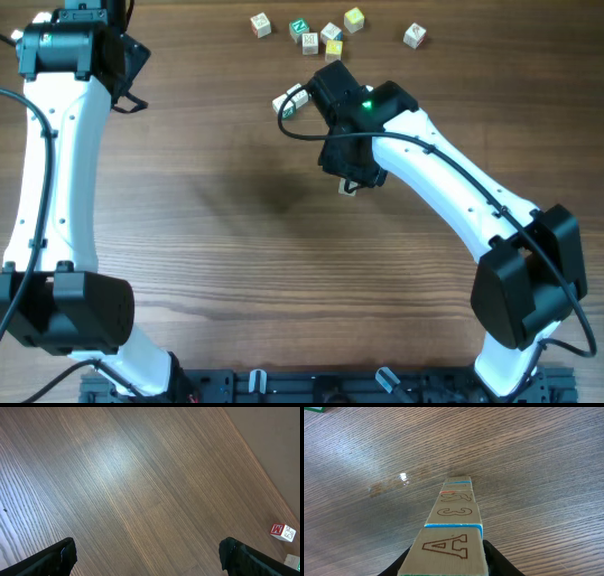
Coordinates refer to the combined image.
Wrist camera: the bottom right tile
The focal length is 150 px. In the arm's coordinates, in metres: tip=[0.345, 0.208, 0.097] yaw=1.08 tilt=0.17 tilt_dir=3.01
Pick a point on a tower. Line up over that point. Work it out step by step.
Tower: at (454, 512)
Where the gripper would land: (457, 495)
Error right in the image ≈ 0.001 m
Error up in the image ≈ 0.023 m (as if seen from straight overhead; perspective puts the point's pixel below the landing spot)
Image right, in the arm's axes = (cos(yaw), sin(yaw)) = (cos(1.08), sin(1.08)) = (0.471, 0.882)
Image up, in the arm's axes = (-sin(yaw), cos(yaw)) = (-0.882, 0.471)
Move = error right * image right + error up * image up = 0.001 * (0.471, 0.882) + 0.023 * (-0.882, 0.471) = (-0.020, 0.012) m
New position = tip + move = (0.345, 0.208) + (-0.020, 0.012) = (0.325, 0.220) m
Distance to move = sqrt((-0.020)^2 + 0.012^2) = 0.023 m
Lined up already (within 0.02 m)? 0.023 >= 0.02, so no
